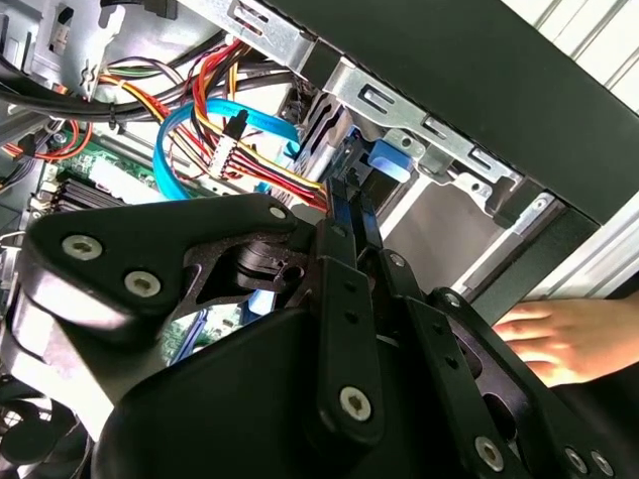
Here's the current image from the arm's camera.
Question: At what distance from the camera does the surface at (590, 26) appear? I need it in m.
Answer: Around 0.278 meters.

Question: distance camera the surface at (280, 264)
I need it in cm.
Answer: 11.2 centimeters.

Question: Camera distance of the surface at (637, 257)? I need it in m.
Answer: Somewhere near 0.385 meters.

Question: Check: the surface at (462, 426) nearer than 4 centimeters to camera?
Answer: No

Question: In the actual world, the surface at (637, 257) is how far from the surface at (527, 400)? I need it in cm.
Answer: My estimate is 38.9 centimeters.

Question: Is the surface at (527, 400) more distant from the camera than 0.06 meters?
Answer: Yes

